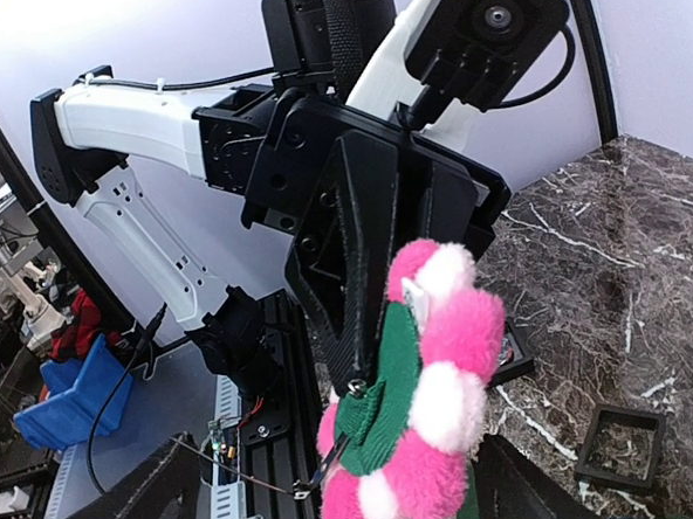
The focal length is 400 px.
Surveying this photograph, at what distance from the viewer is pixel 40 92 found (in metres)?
0.459

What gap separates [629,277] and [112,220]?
22.82 inches

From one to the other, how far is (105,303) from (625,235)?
83.0 cm

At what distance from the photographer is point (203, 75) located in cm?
51.6

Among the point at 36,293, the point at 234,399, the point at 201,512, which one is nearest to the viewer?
the point at 201,512

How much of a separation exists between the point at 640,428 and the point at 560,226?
33.1cm

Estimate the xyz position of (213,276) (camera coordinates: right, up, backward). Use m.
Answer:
(-0.150, -0.019, -0.435)

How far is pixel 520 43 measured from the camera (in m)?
0.096

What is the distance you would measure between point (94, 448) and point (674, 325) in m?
0.846

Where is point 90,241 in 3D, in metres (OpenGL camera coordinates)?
(-0.436, 0.030, -0.588)

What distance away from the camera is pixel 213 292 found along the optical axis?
1.409 feet

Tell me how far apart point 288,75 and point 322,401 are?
37.1 centimetres

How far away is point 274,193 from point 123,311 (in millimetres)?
636

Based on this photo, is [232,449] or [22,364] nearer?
[232,449]

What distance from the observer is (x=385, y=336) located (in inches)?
3.53

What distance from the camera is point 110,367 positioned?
0.607 meters

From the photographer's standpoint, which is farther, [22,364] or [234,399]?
[22,364]

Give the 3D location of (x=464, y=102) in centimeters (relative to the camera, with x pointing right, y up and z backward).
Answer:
(3.7, 4.9, -11.6)

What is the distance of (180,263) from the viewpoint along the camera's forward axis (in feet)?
1.339

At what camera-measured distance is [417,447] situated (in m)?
0.063

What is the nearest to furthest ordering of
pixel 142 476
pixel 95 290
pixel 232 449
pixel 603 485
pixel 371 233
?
pixel 142 476, pixel 371 233, pixel 603 485, pixel 232 449, pixel 95 290

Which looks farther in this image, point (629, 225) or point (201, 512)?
point (629, 225)

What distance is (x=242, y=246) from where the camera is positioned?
65.3 cm
